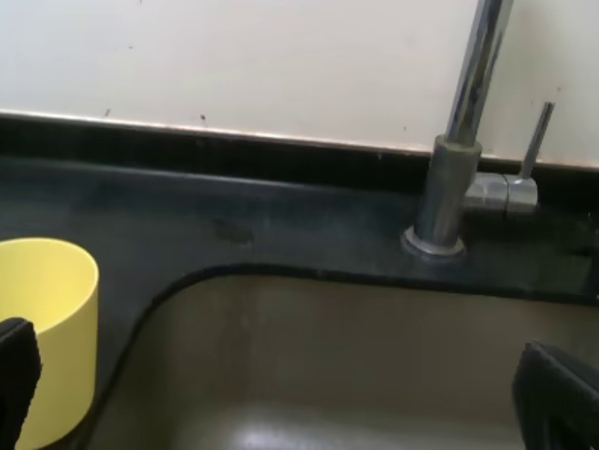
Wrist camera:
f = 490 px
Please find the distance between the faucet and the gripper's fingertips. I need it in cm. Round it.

33

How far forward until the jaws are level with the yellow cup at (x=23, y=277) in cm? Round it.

13

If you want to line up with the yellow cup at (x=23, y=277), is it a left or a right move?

left

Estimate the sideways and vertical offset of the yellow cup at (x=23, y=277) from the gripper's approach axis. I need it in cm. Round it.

left 14 / down 9

